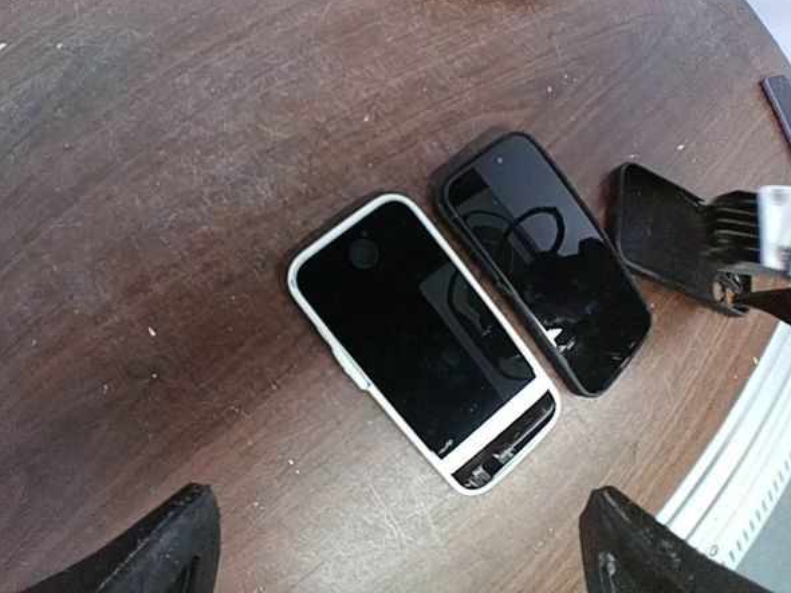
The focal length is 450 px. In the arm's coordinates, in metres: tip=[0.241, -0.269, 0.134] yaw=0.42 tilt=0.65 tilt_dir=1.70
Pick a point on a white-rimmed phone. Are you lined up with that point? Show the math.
White-rimmed phone: at (409, 325)
Going straight down, the gripper lands at: (347, 440)
Gap right in the picture ≈ 0.028 m
Gap up in the picture ≈ 0.056 m
Picture right, in the arm's axes = (cos(yaw), sin(yaw)) = (cos(0.42), sin(0.42)) = (0.913, 0.408)
Picture up, in the arm's axes = (-sin(yaw), cos(yaw)) = (-0.408, 0.913)
Move = gap right · picture right + gap up · picture up = 0.028 · (0.913, 0.408) + 0.056 · (-0.408, 0.913) = (0.003, 0.063) m
Goal = tip + move = (0.241, -0.269) + (0.003, 0.063) = (0.244, -0.206) m
Length of the move = √(0.003² + 0.063²) = 0.063 m
Lined up (within 0.02 m)? 0.063 ≥ 0.02, so no
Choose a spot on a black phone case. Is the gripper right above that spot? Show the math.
Black phone case: at (657, 236)
Going straight down, the gripper lands at: (347, 440)
Gap right in the picture ≈ 0.204 m
Gap up in the picture ≈ 0.118 m
Picture right, in the arm's axes = (cos(yaw), sin(yaw)) = (cos(0.42), sin(0.42)) = (0.913, 0.408)
Picture up, in the arm's axes = (-sin(yaw), cos(yaw)) = (-0.408, 0.913)
Move = gap right · picture right + gap up · picture up = 0.204 · (0.913, 0.408) + 0.118 · (-0.408, 0.913) = (0.138, 0.191) m
Goal = tip + move = (0.241, -0.269) + (0.138, 0.191) = (0.379, -0.078) m
Length of the move = √(0.138² + 0.191²) = 0.236 m
Lined up (within 0.02 m)? 0.236 ≥ 0.02, so no
